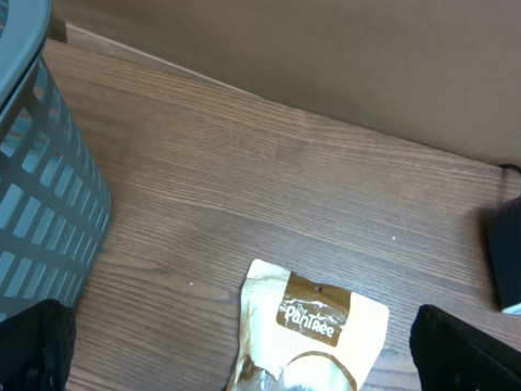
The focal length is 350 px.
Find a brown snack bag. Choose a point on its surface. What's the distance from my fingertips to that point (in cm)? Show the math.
Where the fingertips would meet: pixel (235, 321), depth ≈ 9.5 cm
Brown snack bag: pixel (314, 326), depth ≈ 35.6 cm
Ahead = object depth − fingertip depth = 35.6 − 9.5 = 26.1 cm
Right of the fingertips ≈ 7.7 cm
Down from the fingertips ≈ 9.8 cm
Total distance = √(ahead² + right² + down²) = √(26.1² + 7.7² + 9.8²) = 28.9 cm
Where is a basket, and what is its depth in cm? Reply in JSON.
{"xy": [0, 194], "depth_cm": 18.5}
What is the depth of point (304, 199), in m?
0.43
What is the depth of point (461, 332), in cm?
7.6
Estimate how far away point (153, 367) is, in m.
0.36
